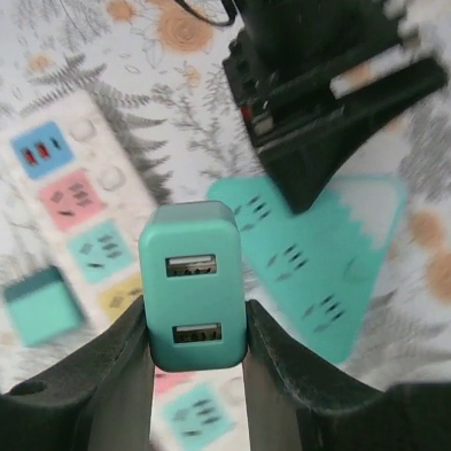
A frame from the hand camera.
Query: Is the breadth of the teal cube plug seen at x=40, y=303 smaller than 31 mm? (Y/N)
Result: N.
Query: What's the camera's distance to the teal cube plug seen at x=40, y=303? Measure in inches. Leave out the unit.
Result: 11.7
